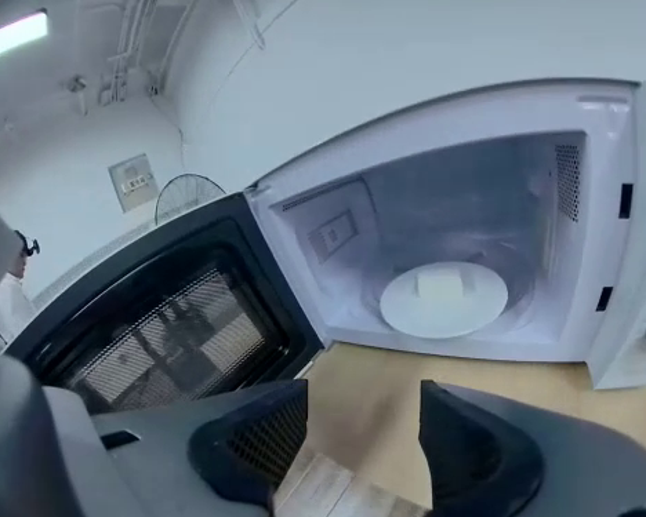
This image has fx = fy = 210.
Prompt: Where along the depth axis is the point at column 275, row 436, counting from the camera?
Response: about 6.4 cm

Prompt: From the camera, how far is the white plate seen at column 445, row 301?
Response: about 20.9 cm

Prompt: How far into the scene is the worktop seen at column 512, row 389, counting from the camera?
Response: about 12.9 cm

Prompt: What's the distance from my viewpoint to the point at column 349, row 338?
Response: about 27.3 cm

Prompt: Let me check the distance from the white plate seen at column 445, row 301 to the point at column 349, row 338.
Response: about 13.8 cm

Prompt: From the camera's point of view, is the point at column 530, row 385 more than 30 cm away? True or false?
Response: false

